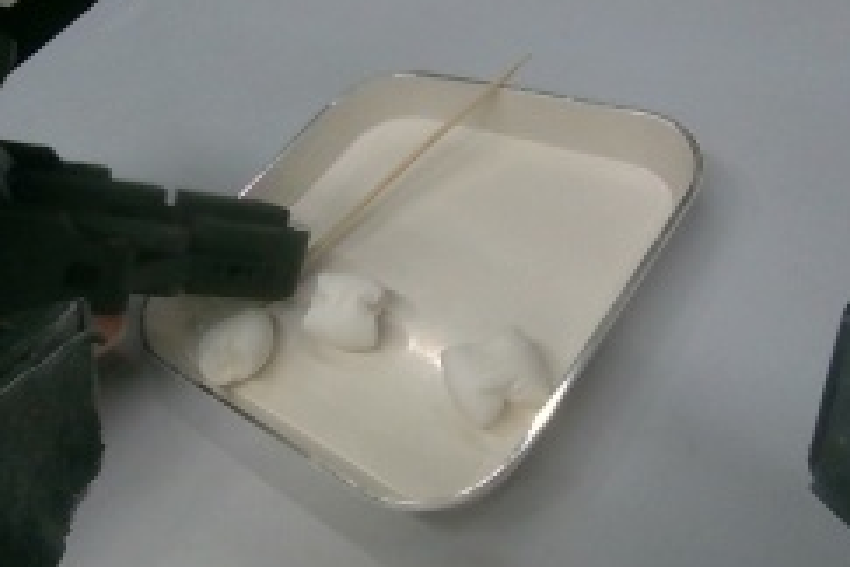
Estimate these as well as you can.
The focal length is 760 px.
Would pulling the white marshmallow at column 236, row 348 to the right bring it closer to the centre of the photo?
yes

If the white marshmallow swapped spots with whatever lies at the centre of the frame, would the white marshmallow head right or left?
right

